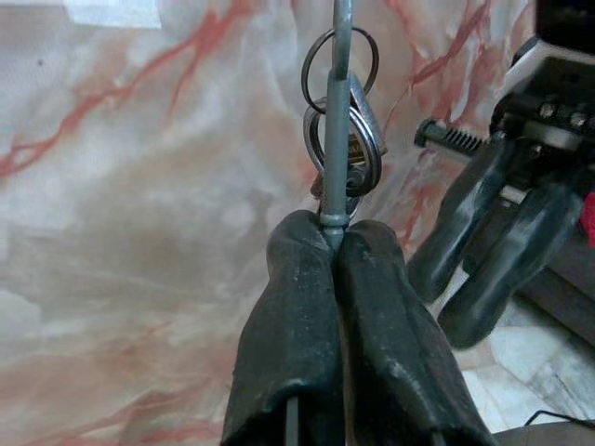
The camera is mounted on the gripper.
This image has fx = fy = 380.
Q1. Depth estimate for point (84,87), please. Use cm.
A1. About 16.1 centimeters from the camera.

Q2. The keys at (361,120) — depth? Use cm.
A2. The keys at (361,120) sits about 9.8 centimeters away.

Q3. Tell me how far into the scene point (63,427) sits, measured from the camera. Use cm.
A3. Roughly 25.2 centimeters from the viewpoint.

